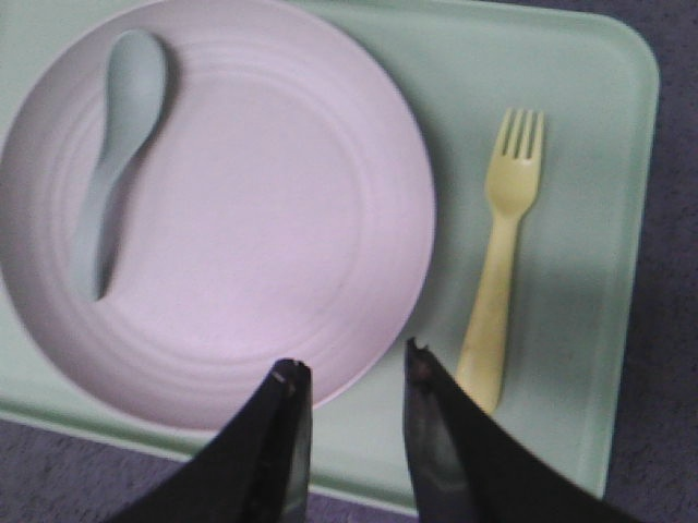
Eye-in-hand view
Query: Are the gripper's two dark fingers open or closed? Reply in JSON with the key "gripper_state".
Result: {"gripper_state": "open"}
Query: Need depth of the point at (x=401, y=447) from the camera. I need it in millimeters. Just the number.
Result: 272
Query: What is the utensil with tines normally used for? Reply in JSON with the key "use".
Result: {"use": "picking up and eating food"}
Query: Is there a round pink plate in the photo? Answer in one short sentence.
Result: Yes, there is a round pink plate.
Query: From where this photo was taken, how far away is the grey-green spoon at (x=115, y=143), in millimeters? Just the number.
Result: 288
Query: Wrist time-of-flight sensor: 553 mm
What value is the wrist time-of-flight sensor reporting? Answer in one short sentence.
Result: The wrist time-of-flight sensor reads 553 mm.
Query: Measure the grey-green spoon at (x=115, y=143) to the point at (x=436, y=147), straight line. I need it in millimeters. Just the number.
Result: 171
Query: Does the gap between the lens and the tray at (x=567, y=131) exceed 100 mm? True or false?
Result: True.
